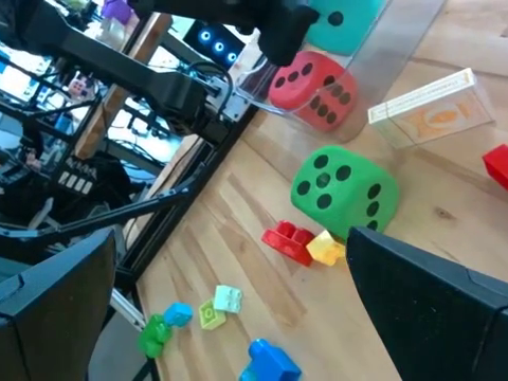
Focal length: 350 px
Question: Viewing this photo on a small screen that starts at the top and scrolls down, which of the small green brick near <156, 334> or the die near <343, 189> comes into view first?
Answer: The die.

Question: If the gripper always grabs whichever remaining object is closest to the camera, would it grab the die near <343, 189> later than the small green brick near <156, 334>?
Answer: No.

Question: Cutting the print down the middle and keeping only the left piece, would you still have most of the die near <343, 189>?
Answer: No.

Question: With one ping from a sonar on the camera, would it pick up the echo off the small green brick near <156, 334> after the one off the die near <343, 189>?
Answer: Yes.

